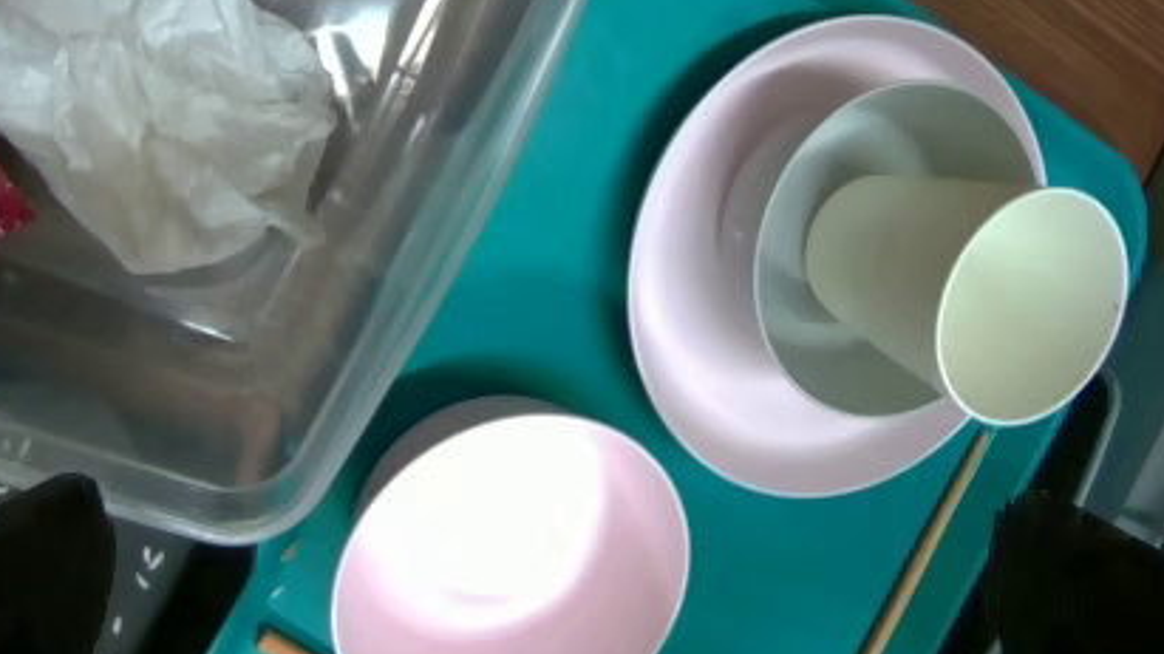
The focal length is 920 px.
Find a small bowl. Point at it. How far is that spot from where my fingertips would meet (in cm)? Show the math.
Where the fingertips would meet: at (547, 526), depth ≈ 9.5 cm
Small bowl: at (516, 550), depth ≈ 33.6 cm
Forward = object depth - fingertip depth = 33.6 - 9.5 = 24.1 cm
Right of the fingertips ≈ -1.3 cm
Down from the fingertips ≈ 9.4 cm
Straight-line distance = √(forward² + right² + down²) = √(24.1² + (-1.3)² + 9.4²) = 25.9 cm
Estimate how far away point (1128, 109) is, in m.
0.41
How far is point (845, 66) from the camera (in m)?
0.35
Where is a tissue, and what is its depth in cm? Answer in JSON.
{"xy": [83, 29], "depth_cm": 23.9}
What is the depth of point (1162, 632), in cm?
7.0
